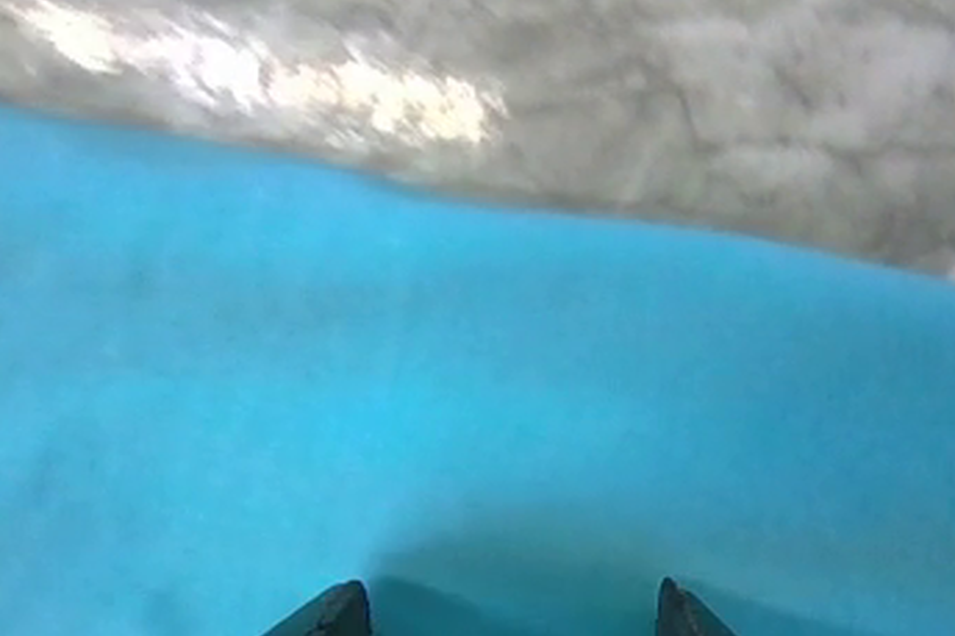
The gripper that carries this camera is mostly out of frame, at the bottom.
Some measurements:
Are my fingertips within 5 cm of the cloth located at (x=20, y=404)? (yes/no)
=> No.
